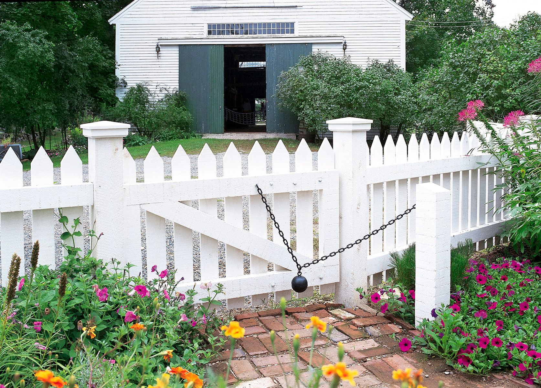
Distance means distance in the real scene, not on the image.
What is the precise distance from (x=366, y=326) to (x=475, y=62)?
5.77 meters

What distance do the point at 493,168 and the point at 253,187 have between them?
2815 mm

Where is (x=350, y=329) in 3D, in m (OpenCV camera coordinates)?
(0.49, 0.83, 3.04)

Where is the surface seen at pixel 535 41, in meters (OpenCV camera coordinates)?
(3.59, -2.06, 6.78)

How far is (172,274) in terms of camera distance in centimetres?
280

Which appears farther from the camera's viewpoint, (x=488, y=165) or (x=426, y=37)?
(x=426, y=37)

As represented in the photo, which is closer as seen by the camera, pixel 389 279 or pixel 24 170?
pixel 389 279

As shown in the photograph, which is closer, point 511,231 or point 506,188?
point 511,231

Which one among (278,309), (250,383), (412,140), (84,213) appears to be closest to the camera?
(250,383)

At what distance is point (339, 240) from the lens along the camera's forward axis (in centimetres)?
358

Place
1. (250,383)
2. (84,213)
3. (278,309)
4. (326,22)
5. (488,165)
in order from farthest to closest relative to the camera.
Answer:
(326,22)
(84,213)
(488,165)
(278,309)
(250,383)

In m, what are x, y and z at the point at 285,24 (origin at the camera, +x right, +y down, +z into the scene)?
(0.51, -5.86, 17.27)

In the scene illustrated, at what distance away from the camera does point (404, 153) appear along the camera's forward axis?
3936mm

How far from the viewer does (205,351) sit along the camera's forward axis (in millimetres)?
2469

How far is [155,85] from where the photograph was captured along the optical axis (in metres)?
17.3

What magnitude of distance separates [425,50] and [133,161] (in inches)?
1079

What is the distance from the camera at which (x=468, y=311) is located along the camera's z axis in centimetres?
308

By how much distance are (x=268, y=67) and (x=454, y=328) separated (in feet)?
50.2

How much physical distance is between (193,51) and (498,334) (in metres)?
16.0

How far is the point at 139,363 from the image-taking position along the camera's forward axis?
179 centimetres

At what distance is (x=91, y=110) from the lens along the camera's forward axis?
59.5 feet

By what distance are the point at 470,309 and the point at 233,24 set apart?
52.2ft

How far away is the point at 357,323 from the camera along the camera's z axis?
312cm
